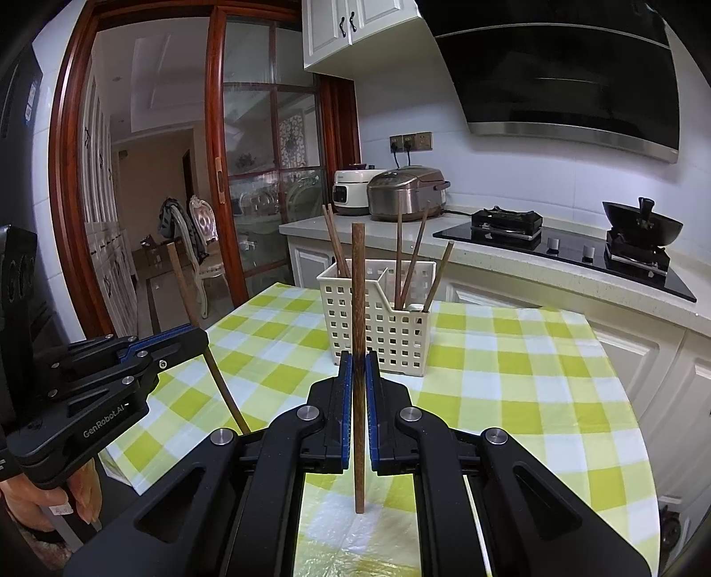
Now determine: the surface at <386, 156> or the surface at <279, 328>, which is farther from the camera?
the surface at <386, 156>
How much distance separates the camera from the surface at <318, 393>? Roughly is fine.
about 9 cm
Report the depth value at the surface at <228, 439>. Roughly is fine.
about 6 cm
closer to camera: the surface at <493, 131> or the surface at <163, 328>?
the surface at <493, 131>
